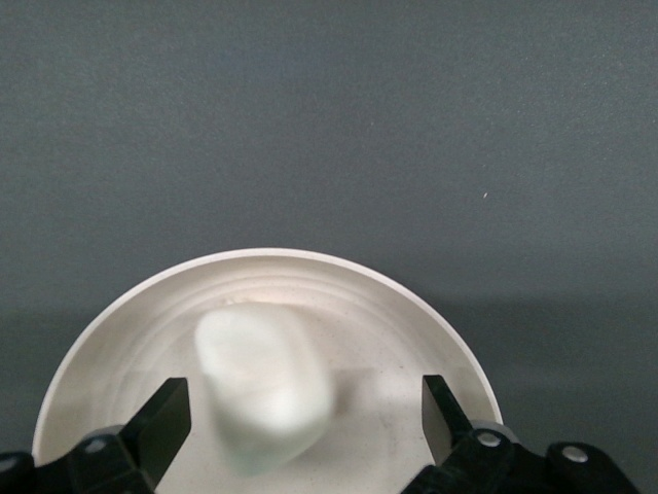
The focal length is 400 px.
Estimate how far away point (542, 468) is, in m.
0.100
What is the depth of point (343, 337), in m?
0.181
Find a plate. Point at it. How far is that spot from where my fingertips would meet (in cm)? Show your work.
Where the fingertips would meet: pixel (307, 402), depth ≈ 16.4 cm
Plate: pixel (380, 339), depth ≈ 18.0 cm
Forward = object depth - fingertip depth = 18.0 - 16.4 = 1.6 cm
Right of the fingertips ≈ 3.2 cm
Down from the fingertips ≈ -2.3 cm
Straight-line distance = sqrt(forward^2 + right^2 + down^2) = sqrt(1.6^2 + 3.2^2 + (-2.3)^2) = 4.3 cm
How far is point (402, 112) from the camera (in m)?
0.176
